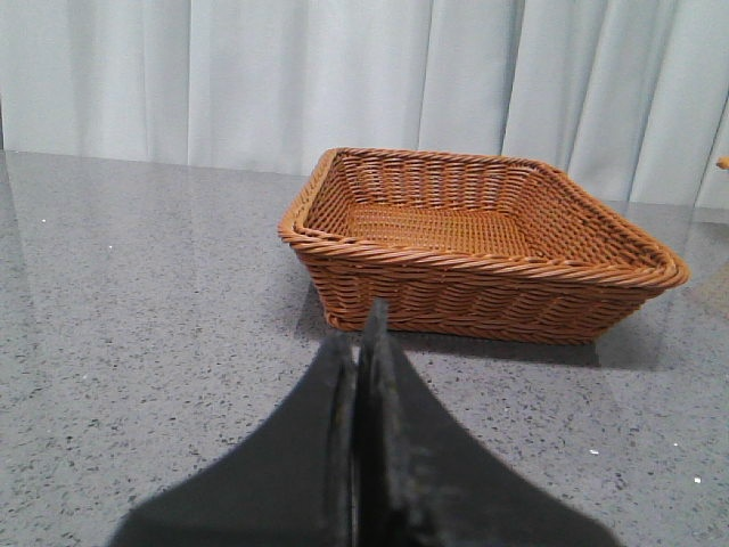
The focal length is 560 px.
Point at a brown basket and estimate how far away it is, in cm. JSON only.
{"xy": [480, 245], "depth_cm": 51.1}
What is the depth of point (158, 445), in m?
0.25
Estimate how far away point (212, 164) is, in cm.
79.0
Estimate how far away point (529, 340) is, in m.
0.36
